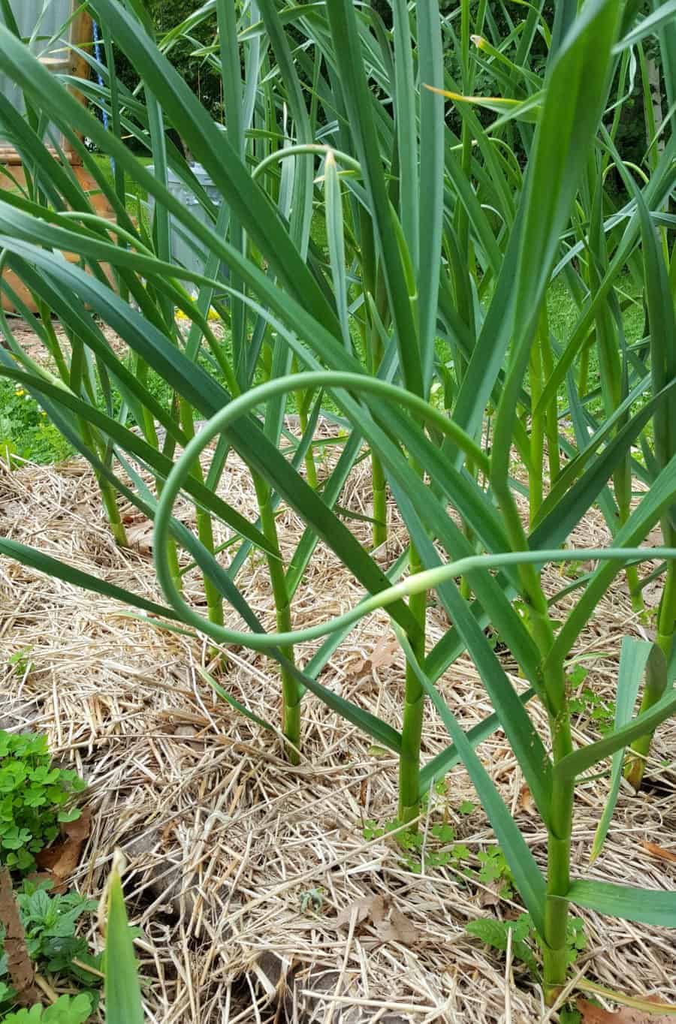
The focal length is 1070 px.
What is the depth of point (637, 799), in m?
0.81
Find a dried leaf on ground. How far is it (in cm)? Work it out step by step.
Location: (381, 920)
Edges: (345, 908), (420, 935)
Span in the image = sqrt((420 - 345)**2 + (935 - 908)**2) = 80 px
Real span ~ 5.2 cm
Depth = focal length * real span / span in the image = 1070 * 5.2 / 80 = 69.5 cm
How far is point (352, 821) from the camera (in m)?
0.79
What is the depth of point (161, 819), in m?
0.81
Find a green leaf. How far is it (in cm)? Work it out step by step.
Location: (490, 803)
Edges: (396, 627), (543, 932)
Span in the image = sqrt((543 - 396)**2 + (932 - 627)**2) = 339 px
Real span ~ 19.0 cm
Depth = focal length * real span / span in the image = 1070 * 19.0 / 339 = 60.0 cm
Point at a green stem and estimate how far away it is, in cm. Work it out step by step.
Location: (557, 847)
Edges: (551, 1004), (560, 669)
Span in the image = sqrt((560 - 551)**2 + (1004 - 669)**2) = 335 px
Real span ~ 18.6 cm
Depth = focal length * real span / span in the image = 1070 * 18.6 / 335 = 59.4 cm
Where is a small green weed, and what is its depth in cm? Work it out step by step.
Location: (524, 938)
Edges: (465, 930), (586, 944)
Span in the image = sqrt((586 - 465)**2 + (944 - 930)**2) = 122 px
Real span ~ 7.6 cm
Depth = focal length * real span / span in the image = 1070 * 7.6 / 122 = 66.7 cm
